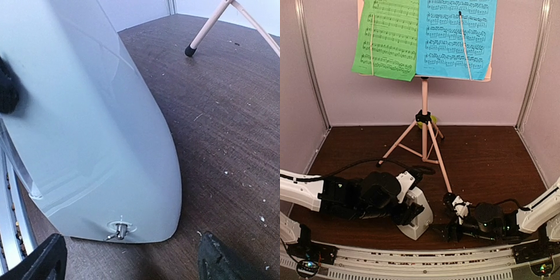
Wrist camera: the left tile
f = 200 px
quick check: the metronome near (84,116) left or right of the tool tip Left
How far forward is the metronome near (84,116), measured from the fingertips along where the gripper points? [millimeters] 10 millimeters
